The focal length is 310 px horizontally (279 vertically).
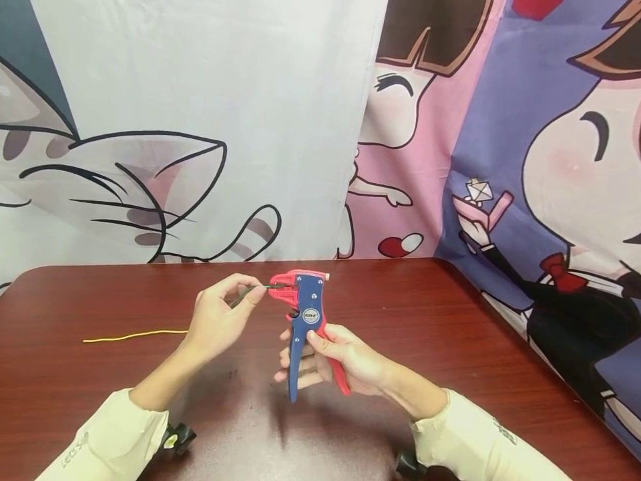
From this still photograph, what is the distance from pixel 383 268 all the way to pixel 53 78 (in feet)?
2.518

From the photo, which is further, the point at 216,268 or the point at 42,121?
the point at 216,268

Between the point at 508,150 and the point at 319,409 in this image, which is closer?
the point at 319,409

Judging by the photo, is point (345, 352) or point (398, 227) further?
point (398, 227)

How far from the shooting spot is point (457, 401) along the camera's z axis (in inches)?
14.31

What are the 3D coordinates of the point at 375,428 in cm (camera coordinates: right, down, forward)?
(7.8, 29.7, 45.3)

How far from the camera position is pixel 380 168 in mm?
673

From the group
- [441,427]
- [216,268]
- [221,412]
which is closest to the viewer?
[441,427]

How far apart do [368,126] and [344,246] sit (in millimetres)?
311

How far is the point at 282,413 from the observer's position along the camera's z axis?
44.1 centimetres

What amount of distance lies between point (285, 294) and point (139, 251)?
45.5 cm

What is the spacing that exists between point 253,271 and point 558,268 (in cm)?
55.7

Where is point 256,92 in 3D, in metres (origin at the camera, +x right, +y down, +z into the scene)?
(-0.108, -0.272, 0.511)

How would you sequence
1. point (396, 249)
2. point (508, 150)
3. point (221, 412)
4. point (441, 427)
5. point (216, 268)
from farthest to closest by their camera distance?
1. point (396, 249)
2. point (216, 268)
3. point (508, 150)
4. point (221, 412)
5. point (441, 427)

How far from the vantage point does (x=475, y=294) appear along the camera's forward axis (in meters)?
0.742

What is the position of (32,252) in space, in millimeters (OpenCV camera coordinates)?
(-587, 28, 577)

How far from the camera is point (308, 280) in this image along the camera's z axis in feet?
1.243

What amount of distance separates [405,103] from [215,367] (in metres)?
0.616

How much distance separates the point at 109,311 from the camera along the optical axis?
1.838ft

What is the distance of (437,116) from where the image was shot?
0.629 metres

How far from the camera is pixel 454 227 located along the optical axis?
762 millimetres

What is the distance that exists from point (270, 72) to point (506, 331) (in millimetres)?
683

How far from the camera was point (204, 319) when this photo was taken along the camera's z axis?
34.8cm
